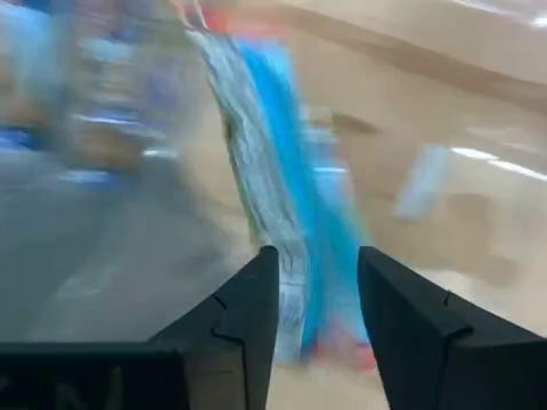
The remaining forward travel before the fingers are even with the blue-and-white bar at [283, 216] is 8.9 centimeters.
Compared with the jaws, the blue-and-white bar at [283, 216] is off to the left.
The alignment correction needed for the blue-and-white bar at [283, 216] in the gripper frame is 1.5 centimeters to the left and 2.2 centimeters down.
